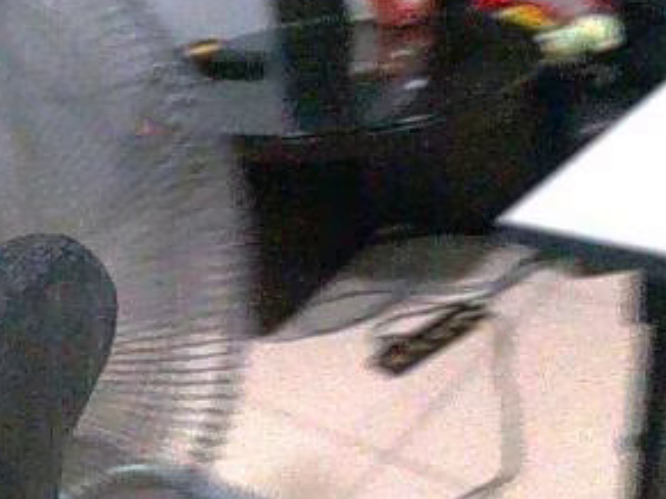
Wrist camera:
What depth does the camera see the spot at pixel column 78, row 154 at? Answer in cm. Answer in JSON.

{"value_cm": 37.0}

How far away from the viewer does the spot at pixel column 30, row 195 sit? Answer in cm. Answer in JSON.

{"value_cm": 35.7}

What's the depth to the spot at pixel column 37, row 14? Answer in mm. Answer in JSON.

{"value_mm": 362}

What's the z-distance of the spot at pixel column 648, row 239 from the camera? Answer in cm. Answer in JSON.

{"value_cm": 49.4}

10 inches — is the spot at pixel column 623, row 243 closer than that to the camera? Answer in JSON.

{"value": false}

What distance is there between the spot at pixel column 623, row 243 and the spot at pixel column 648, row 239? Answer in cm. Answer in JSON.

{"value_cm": 1.7}

